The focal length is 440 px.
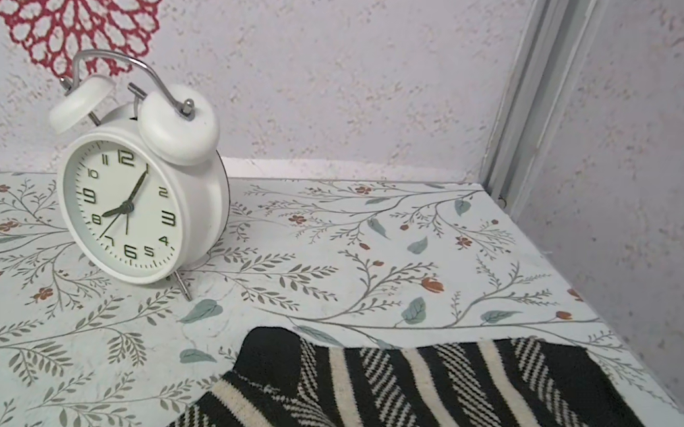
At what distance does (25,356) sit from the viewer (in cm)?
23.0

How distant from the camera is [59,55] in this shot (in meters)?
0.42

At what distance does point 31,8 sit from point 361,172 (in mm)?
389

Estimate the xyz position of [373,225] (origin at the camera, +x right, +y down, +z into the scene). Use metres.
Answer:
(0.024, 0.011, 0.424)

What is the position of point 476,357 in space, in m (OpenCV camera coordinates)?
(0.077, 0.082, 0.291)

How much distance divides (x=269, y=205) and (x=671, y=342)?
0.32 meters

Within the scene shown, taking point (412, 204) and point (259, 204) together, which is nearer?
point (259, 204)

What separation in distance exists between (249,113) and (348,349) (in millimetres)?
301

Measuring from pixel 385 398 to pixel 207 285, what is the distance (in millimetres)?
145

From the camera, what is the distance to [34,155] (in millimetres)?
456

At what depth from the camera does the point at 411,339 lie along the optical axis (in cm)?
30.6

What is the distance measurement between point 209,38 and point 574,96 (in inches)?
14.00

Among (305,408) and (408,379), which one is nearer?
(305,408)

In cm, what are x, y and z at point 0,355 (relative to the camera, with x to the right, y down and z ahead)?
(-20.8, 8.1, 22.6)

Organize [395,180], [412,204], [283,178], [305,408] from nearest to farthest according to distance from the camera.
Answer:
[305,408]
[412,204]
[283,178]
[395,180]

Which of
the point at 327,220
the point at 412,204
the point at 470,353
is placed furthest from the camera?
the point at 412,204

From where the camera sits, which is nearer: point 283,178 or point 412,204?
point 412,204

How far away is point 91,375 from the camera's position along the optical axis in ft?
0.75

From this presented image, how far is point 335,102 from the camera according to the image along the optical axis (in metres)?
0.51

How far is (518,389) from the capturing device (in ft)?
0.91

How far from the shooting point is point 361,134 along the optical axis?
0.53 m

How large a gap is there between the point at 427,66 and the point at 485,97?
0.07 meters

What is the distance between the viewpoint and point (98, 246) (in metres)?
0.29
